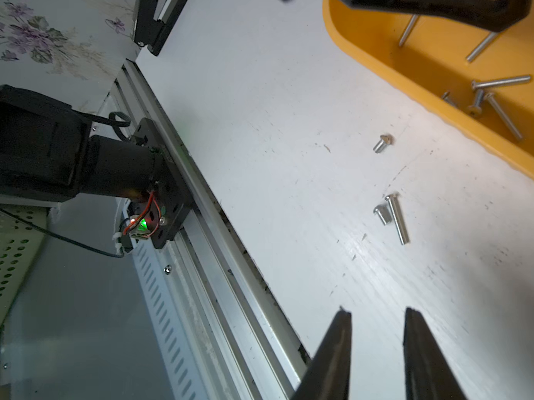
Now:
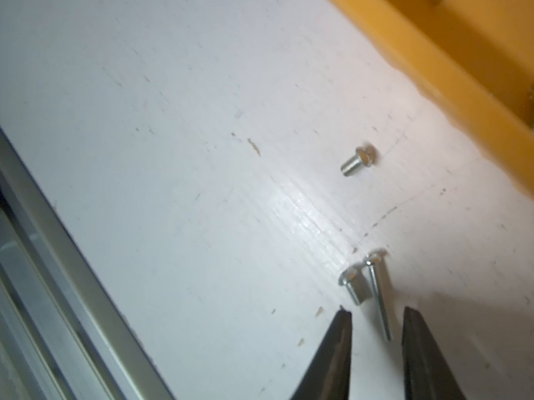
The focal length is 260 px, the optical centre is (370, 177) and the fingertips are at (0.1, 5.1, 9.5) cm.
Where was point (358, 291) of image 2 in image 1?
[384, 216]
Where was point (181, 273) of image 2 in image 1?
[286, 228]
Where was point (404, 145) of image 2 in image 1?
[408, 131]
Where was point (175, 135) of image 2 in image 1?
[285, 151]
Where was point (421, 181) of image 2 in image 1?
[419, 148]
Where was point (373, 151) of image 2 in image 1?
[390, 137]
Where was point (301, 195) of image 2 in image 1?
[353, 169]
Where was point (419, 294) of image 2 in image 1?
[421, 215]
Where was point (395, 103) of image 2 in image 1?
[402, 110]
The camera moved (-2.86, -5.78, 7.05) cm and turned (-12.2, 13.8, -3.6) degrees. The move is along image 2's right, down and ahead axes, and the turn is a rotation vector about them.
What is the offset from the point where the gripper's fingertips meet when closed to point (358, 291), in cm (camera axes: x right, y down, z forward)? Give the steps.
Match in image 1: (384, 216)
Lens distortion: small
With the camera's turn undone = (384, 216) rotated by (12.2, -13.8, 3.6) degrees = (320, 159)
Disparity in y = 159 - 291 = -132 px
Pixels from centre = 159 - 177 = -18 px
Depth = (focal length * move down - pixels from centre * move ahead) / disparity = (260 * (-5.78) - (-18) * 7.05) / (-132) = (-1502.8 - (-126.9)) / (-132) = -1375.9 / (-132) = 10.4 cm
Right of the camera ≈ -0.5 cm
Down from the camera ≈ 4.3 cm
Offset = (right, down, depth) - fingertips = (-0.5, 4.3, 10.4) - (0.1, 5.1, 9.5) = (-0.6, -0.8, 0.9) cm
Between the fingers? maybe
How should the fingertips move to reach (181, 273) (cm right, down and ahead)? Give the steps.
Match in image 1: (286, 228)
Lens distortion: small
With the camera's turn undone = (286, 228) rotated by (12.2, -13.8, 3.6) degrees = (210, 166)
Disparity in y = 166 - 273 = -107 px
Pixels from centre = 166 - 177 = -11 px
Depth = (focal length * move down - pixels from centre * move ahead) / disparity = (260 * (-5.78) - (-11) * 7.05) / (-107) = (-1502.8 - (-77.55)) / (-107) = -1425.25 / (-107) = 13.3 cm
Right of the camera ≈ -9.7 cm
Down from the camera ≈ 4.6 cm
Offset = (right, down, depth) - fingertips = (-9.7, 4.6, 13.3) - (0.1, 5.1, 9.5) = (-9.8, -0.5, 3.8) cm
Between the fingers? no
